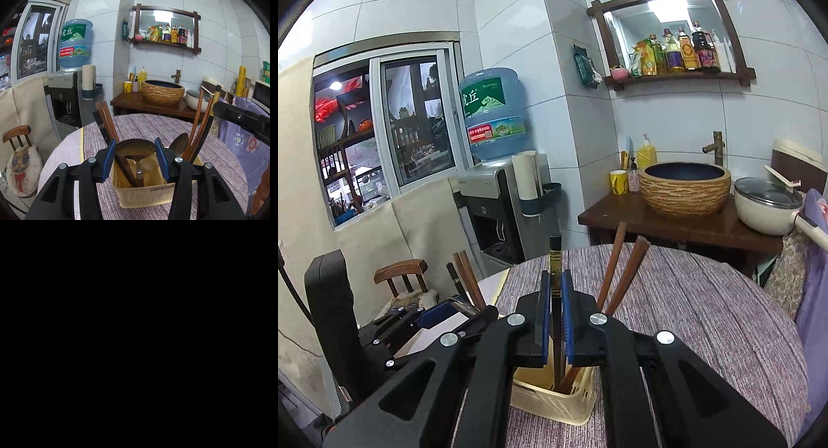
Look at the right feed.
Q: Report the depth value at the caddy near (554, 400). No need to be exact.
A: 0.15 metres
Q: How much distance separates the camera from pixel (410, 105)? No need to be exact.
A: 0.78 metres
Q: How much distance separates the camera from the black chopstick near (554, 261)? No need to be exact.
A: 0.13 metres
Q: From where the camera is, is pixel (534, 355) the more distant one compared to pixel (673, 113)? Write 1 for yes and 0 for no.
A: 0
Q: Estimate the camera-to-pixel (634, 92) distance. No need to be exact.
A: 0.90 metres
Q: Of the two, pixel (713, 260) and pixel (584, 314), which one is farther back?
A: pixel (713, 260)
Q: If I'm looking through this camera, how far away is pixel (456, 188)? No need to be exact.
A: 0.96 metres
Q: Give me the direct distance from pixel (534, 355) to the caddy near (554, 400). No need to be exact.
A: 0.14 metres
